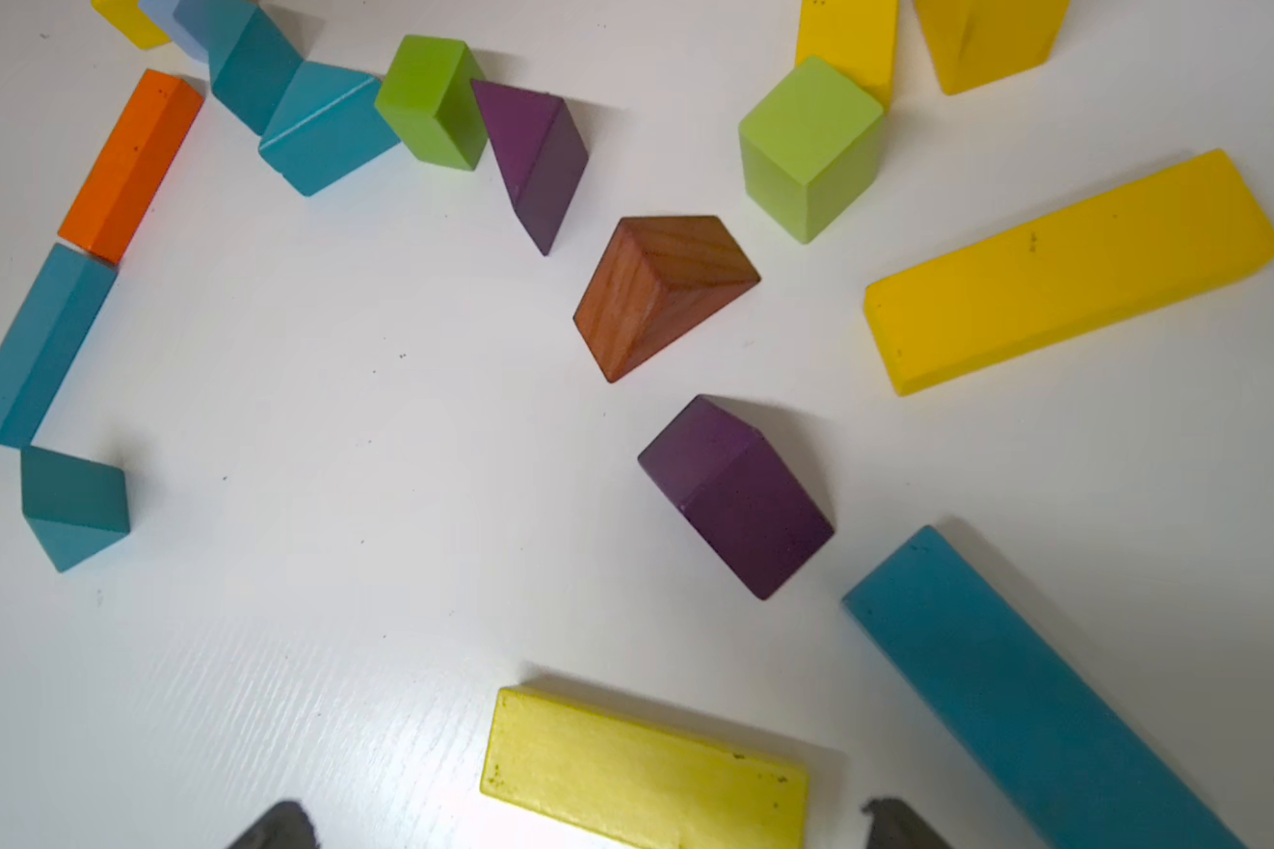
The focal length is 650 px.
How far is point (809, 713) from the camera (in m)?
0.182
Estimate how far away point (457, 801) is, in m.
0.204
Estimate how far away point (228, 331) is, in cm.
28.0
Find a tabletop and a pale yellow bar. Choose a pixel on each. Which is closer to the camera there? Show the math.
Tabletop: pixel (338, 606), depth ≈ 23.2 cm
Pale yellow bar: pixel (647, 786), depth ≈ 17.6 cm
Compare the depths: 17.6 < 23.2
Closer: pale yellow bar
